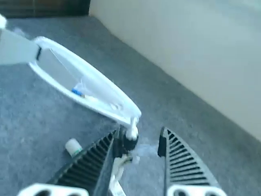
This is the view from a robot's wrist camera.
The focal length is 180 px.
What's the depth to the pale wall seen at [195, 49]? Answer in millimetres.
=> 443
Please estimate how far the spot at [6, 142] lies from the pale wall seen at [195, 49]. Answer in millimetres.
=> 420
Tell me how far it is between the spot at [245, 82] and the spot at [45, 142]. Answer in millimetres.
=> 402
Report the depth value at the spot at [146, 169]. Answer in millimetres.
=> 296
Depth-wise, the spot at [217, 167] or the spot at [245, 82]: which comes first?
=> spot at [217, 167]
What's the camera's distance to the spot at [177, 121]? Answer in millimetres.
=> 393
Find the depth of the spot at [6, 142]. Answer in millimetres.
=> 274
closer one? the spot at [180, 189] / the spot at [45, 142]
=> spot at [180, 189]
